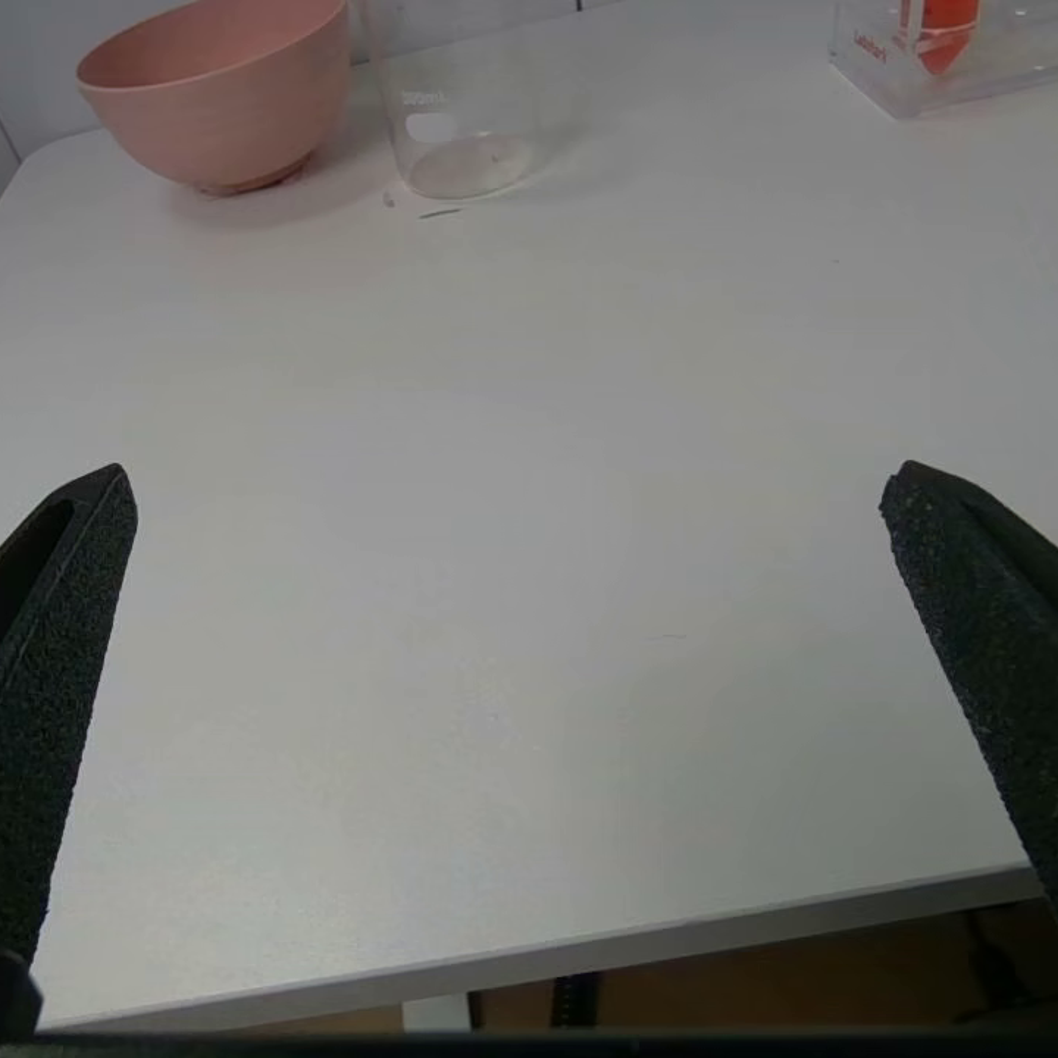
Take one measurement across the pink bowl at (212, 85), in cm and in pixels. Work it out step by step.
Real span: about 12.9 cm
Opposite edges: (85, 96), (344, 96)
Span in pixels = 344 - 85 = 259 px
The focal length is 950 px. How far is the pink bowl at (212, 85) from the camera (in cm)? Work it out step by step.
Distance from the camera = focal length * real span / span in pixels = 950 * 12.9 / 259 = 47.3 cm
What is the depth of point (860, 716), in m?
0.23
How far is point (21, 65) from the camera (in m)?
0.63
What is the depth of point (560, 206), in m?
0.43
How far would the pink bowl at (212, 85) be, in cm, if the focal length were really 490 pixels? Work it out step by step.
Distance from the camera = focal length * real span / span in pixels = 490 * 12.9 / 259 = 24.4 cm
